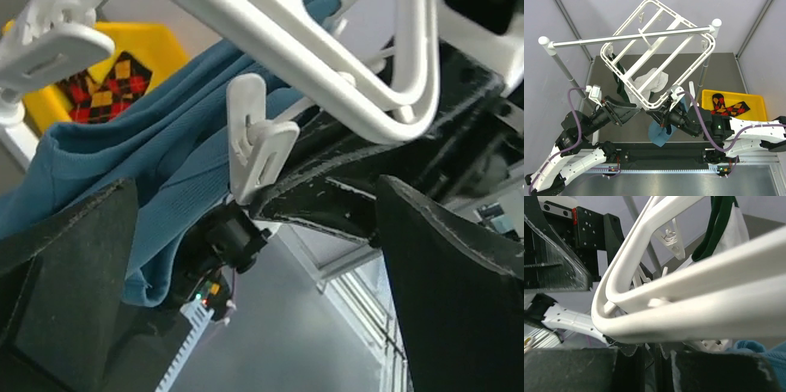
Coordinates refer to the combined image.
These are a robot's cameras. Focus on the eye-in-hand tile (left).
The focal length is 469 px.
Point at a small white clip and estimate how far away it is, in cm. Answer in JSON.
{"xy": [256, 140], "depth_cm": 16.7}
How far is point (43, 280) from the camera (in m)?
0.085
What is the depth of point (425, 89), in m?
0.204
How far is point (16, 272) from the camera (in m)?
0.078
